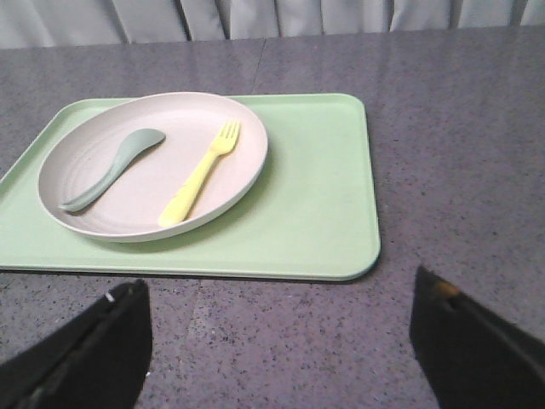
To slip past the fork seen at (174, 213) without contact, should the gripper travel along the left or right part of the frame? Right.
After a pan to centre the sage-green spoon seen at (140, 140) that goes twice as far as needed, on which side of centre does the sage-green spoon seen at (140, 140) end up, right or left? Right.
